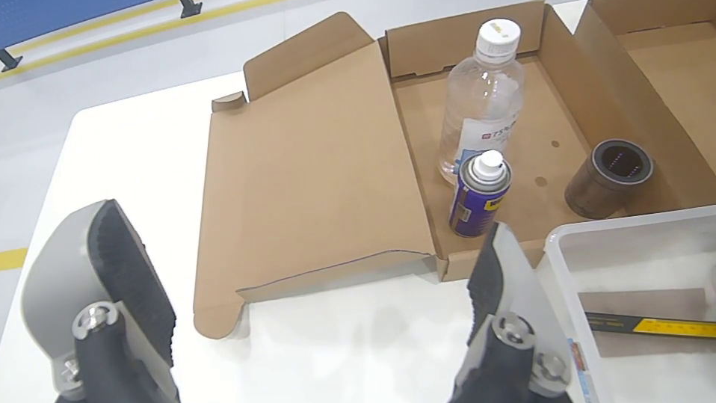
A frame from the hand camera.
Input: Find the true width of the dark cylindrical sleeve. [cm] Digits only.
Output: 5.4
Input: Depth reading at the dark cylindrical sleeve in cm? Digits only.
Output: 31.1
Input: The spray can is how far from the camera in cm? Digits only.
Output: 31.6
